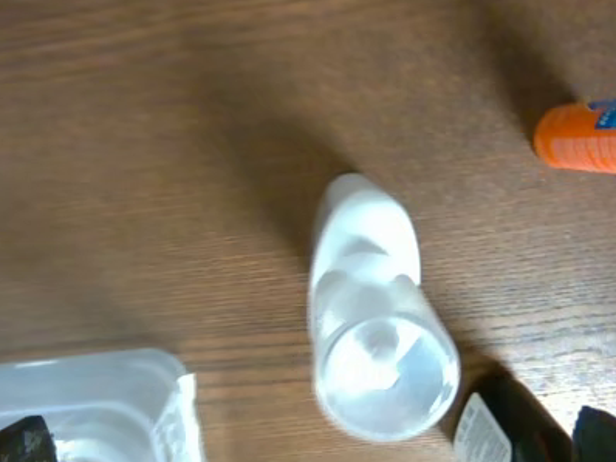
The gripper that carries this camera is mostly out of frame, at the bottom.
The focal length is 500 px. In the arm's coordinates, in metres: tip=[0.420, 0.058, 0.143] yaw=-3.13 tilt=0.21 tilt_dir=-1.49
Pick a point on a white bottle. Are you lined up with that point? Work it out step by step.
White bottle: at (381, 342)
Where the gripper would land: (299, 266)
Offset right in the image ≈ 0.019 m
Offset up in the image ≈ 0.014 m, ignoring height (the point only appears below the landing spot because of the viewpoint)
Image right, in the arm's axes = (cos(yaw), sin(yaw)) = (cos(-3.13), sin(-3.13)) = (-1.000, -0.012)
Image up, in the arm's axes = (-sin(yaw), cos(yaw)) = (0.012, -1.000)
Move = offset right × image right + offset up × image up = 0.019 × (-1.000, -0.012) + 0.014 × (0.012, -1.000) = (-0.019, -0.014) m
Goal = tip + move = (0.420, 0.058) + (-0.019, -0.014) = (0.401, 0.044) m
Length of the move = √((-0.019)² + (-0.014)²) = 0.024 m
Lined up (within 0.02 m)? 0.024 ≥ 0.02, so no
